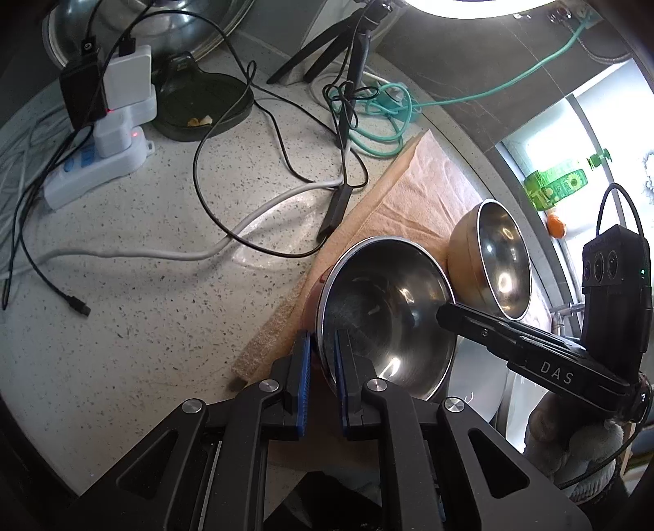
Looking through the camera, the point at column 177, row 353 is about 170 millimeters away.
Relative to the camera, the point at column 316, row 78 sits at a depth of 329 millimeters.
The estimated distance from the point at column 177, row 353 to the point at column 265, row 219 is 147 millimeters.
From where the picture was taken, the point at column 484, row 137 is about 434 millimeters away.
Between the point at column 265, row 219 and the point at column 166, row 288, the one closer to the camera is the point at column 166, row 288.
